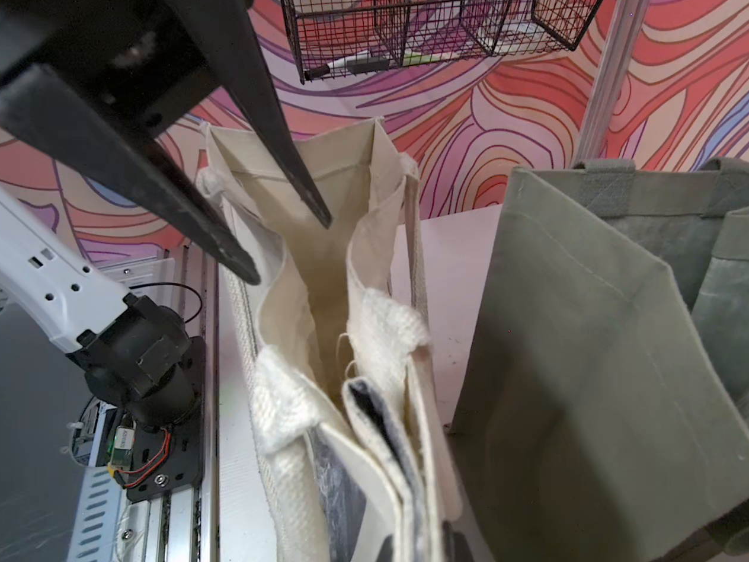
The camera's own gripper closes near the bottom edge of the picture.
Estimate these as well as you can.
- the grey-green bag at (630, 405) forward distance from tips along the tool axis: 11 cm
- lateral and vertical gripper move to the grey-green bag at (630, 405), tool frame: right 10 cm, then down 4 cm
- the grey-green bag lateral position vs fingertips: right 10 cm
